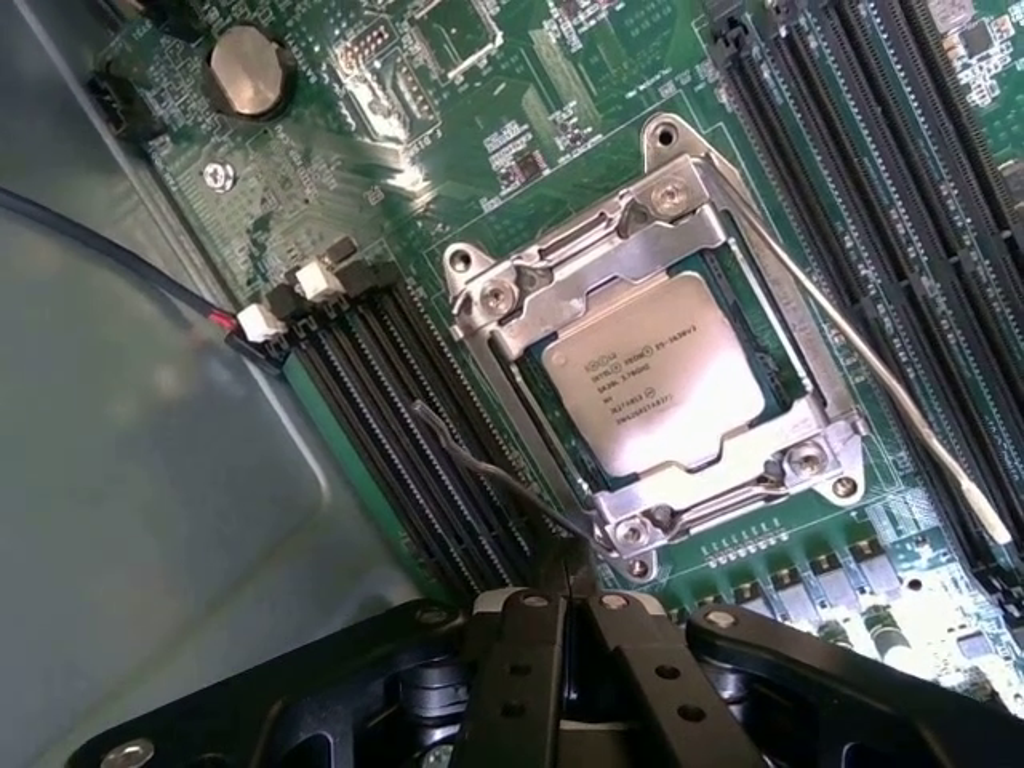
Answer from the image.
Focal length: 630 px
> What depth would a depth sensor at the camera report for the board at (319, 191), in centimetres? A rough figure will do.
16 cm
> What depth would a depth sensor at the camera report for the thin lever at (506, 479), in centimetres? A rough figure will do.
17 cm
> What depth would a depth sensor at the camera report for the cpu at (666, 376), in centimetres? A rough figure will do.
15 cm
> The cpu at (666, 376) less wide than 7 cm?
yes
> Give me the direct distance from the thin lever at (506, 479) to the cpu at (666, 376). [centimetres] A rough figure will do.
5 cm
